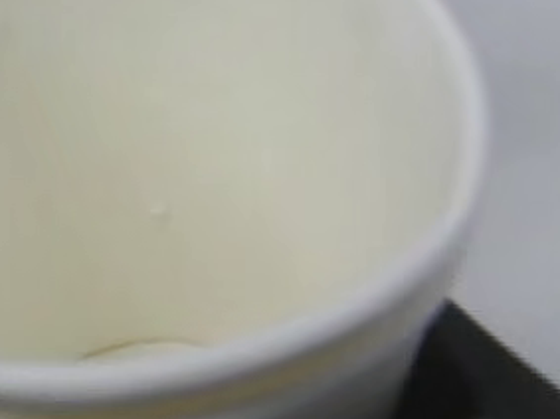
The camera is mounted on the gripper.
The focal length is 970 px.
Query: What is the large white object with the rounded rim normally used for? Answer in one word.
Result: Drinking
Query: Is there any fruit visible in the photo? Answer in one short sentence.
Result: No, there is no fruit in view.
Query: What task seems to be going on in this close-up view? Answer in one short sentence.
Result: The gripper seems to be reaching for or handling a pale cup.
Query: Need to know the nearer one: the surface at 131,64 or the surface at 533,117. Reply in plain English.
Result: The surface at 131,64 is the nearer one.
